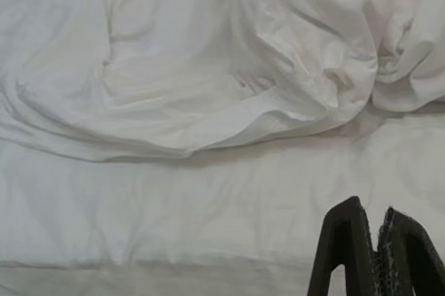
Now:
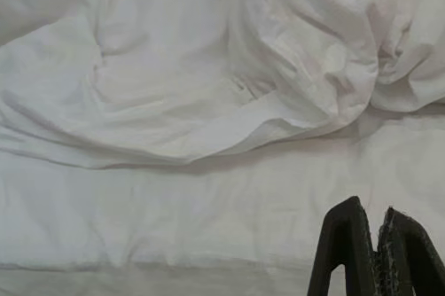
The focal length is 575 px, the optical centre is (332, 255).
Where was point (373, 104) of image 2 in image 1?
[374, 102]
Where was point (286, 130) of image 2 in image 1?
[285, 123]
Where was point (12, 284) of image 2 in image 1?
[14, 281]
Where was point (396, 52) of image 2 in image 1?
[398, 50]
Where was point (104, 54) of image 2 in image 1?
[113, 50]
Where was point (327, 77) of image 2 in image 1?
[326, 73]
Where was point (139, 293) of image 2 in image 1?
[140, 291]
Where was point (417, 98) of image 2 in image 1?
[418, 97]
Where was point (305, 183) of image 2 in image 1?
[306, 180]
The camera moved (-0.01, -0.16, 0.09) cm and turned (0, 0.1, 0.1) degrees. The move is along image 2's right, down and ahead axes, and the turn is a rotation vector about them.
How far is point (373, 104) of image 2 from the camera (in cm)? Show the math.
Same point in image 1: (374, 102)
Lens distortion: small
Without the rotation = (374, 102) rotated by (0, -0.1, -0.1) degrees = (373, 102)
Shift in y = 102 - 104 = -2 px, too small to triangulate
Depth ≈ 45.3 cm
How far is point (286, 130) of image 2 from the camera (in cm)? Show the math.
Same point in image 1: (285, 123)
Lens distortion: small
Without the rotation = (285, 123) rotated by (0, -0.1, -0.1) degrees = (284, 123)
Shift in y = 123 - 130 = -7 px, too small to triangulate
Depth ≈ 40.4 cm
